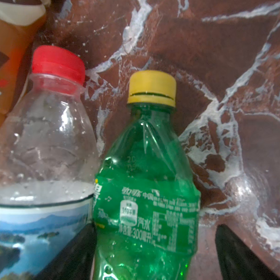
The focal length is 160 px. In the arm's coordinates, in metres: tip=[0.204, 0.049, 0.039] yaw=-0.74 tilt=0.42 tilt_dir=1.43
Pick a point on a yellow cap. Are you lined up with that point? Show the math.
Yellow cap: at (152, 88)
Where the gripper would land: (152, 231)
Gap right in the picture ≈ -0.001 m
Gap up in the picture ≈ 0.078 m
Picture right, in the arm's axes = (cos(yaw), sin(yaw)) = (cos(-0.74), sin(-0.74)) = (0.738, -0.674)
Picture up, in the arm's axes = (-sin(yaw), cos(yaw)) = (0.674, 0.738)
Move = gap right × picture right + gap up × picture up = -0.001 × (0.738, -0.674) + 0.078 × (0.674, 0.738) = (0.052, 0.058) m
New position = tip + move = (0.204, 0.049) + (0.052, 0.058) = (0.256, 0.107) m
Distance to move = √(0.052² + 0.058²) = 0.078 m
Lined up (within 0.02 m)? 0.078 ≥ 0.02, so no
